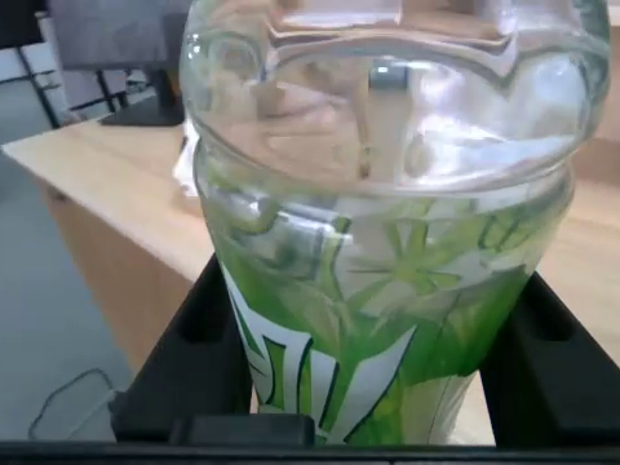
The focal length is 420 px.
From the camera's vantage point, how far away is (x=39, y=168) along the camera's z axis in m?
0.87

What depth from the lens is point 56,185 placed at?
0.78m

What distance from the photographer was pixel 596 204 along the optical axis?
1.442 ft

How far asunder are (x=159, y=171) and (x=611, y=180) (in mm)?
672

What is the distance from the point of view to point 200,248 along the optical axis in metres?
0.51

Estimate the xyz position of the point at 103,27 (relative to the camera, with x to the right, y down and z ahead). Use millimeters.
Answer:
(-478, -476, 1001)

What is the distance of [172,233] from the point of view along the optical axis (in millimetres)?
552

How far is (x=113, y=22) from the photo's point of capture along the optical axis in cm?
99.0

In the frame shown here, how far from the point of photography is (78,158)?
89.3cm

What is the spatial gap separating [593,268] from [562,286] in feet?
0.13

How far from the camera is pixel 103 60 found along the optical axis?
40.63 inches

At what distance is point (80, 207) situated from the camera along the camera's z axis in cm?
69.9

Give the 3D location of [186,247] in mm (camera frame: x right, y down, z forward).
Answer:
(-148, 18, 517)

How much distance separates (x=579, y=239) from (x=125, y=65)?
98.5 cm

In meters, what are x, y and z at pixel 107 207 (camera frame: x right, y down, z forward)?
(-0.310, -0.038, 0.665)

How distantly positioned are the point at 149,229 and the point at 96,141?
1.726ft
